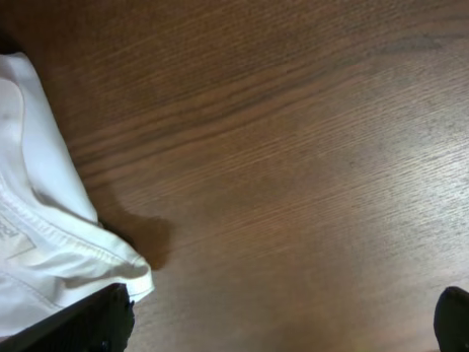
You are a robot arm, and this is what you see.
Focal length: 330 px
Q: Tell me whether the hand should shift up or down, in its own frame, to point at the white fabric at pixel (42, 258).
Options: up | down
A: down
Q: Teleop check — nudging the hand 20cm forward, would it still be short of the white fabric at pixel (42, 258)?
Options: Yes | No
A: No
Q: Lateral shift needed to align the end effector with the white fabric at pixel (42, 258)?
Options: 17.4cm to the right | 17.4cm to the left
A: 17.4cm to the left
